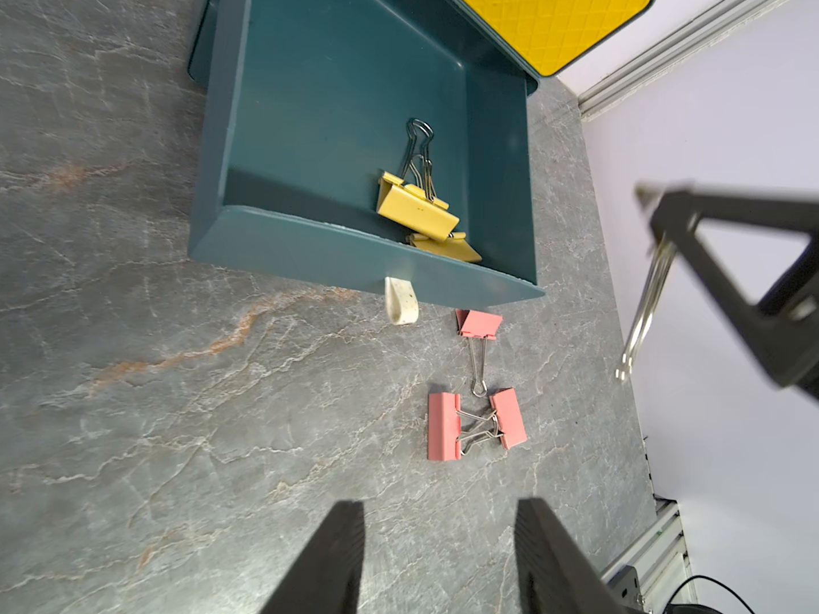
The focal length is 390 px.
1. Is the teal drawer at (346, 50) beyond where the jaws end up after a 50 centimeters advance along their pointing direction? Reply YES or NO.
NO
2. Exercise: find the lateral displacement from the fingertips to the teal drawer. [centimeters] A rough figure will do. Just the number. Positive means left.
5
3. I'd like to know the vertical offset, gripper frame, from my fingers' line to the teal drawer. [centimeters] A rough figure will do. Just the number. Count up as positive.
11
